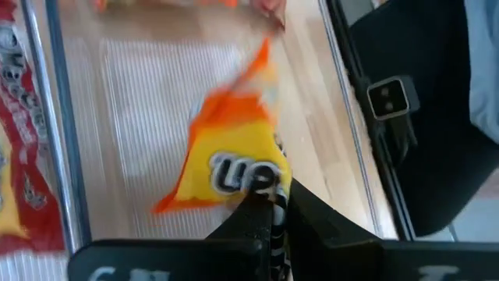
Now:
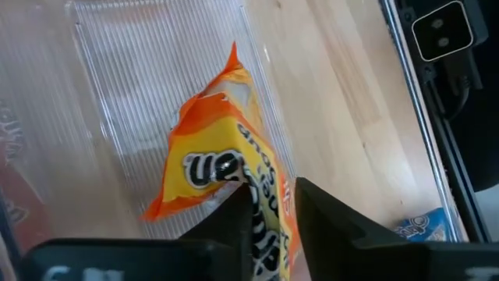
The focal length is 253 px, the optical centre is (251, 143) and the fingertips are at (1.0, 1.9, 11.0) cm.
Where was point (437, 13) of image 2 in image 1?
[384, 85]
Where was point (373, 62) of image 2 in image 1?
[336, 115]
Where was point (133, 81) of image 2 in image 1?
[143, 105]
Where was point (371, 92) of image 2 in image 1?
[334, 138]
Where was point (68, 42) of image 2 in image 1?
[96, 69]
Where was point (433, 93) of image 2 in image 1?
[383, 144]
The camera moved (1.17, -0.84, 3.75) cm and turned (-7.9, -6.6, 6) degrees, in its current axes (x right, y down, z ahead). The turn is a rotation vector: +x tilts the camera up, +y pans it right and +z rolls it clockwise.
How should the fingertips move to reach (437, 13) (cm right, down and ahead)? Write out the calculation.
Match in image 1: (384, 85)
Lens distortion: small, but the point shifts too little to triangulate reliably
Depth by eye ≈ 23.0 cm
Right of the camera ≈ 17.1 cm
Down from the camera ≈ -11.9 cm
Offset = (right, down, depth) - fingertips = (17.1, -11.9, 23.0) - (1.0, 1.9, 11.0) = (16.1, -13.8, 12.0) cm
Between the fingers? no
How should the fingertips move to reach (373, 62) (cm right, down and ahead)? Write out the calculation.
Match in image 1: (336, 115)
Lens distortion: small
Without the rotation = (336, 115) rotated by (7.9, 6.6, -6) degrees = (367, 66)
Shift in x = 367 - 373 = -6 px, too small to triangulate
Depth by eye ≈ 25.0 cm
Right of the camera = (x - centre x) × depth / focal length = (373 - 251) × 25.0 / 253 = 12.1 cm
Down from the camera = (y - centre y) × depth / focal length = (62 - 143) × 25.0 / 253 = -8.0 cm
Offset = (right, down, depth) - fingertips = (12.1, -8.0, 25.0) - (1.0, 1.9, 11.0) = (11.1, -9.9, 14.0) cm
Between the fingers? no
